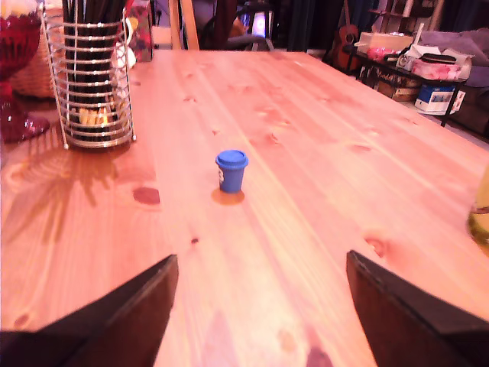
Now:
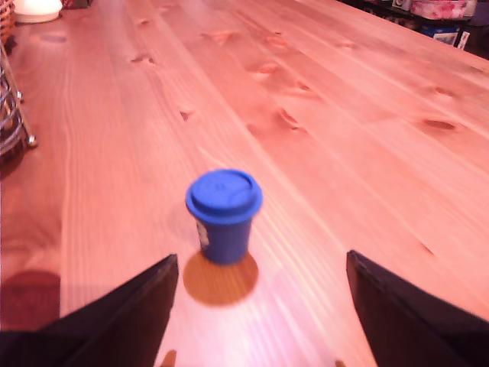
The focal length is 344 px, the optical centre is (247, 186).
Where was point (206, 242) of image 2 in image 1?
[222, 179]
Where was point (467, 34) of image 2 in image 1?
[463, 93]
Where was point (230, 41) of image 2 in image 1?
[246, 91]
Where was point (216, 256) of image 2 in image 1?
[226, 187]
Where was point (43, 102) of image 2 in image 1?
[135, 120]
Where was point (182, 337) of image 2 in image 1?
[210, 212]
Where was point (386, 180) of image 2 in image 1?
[319, 170]
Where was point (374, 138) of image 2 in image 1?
[320, 151]
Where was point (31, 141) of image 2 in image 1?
[134, 138]
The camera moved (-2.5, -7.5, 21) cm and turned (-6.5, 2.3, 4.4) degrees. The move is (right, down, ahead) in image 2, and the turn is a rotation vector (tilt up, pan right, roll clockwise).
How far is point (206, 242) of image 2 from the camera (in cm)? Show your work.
Match in image 1: (222, 179)
Lens distortion: small
Without the rotation = (222, 179) rotated by (6.5, -2.3, -4.4) degrees = (206, 142)
Disparity in y = 142 − 242 = -100 px
Pixels from centre = 142 − 186 = -44 px
Depth = (focal length × move down − pixels from centre × move ahead) / disparity = (344 × (-7.5) − (-44) × 21) / (-100) = (-2580 − (-924)) / (-100) = -1656 / (-100) = 16.6 cm
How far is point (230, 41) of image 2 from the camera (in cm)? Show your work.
Match in image 1: (246, 91)
Lens distortion: small
Without the rotation = (246, 91) rotated by (6.5, -2.3, -4.4) degrees = (223, 48)
Disparity in x = 223 − 230 = -7 px, too small to triangulate
Depth by eye ≈ 47.6 cm
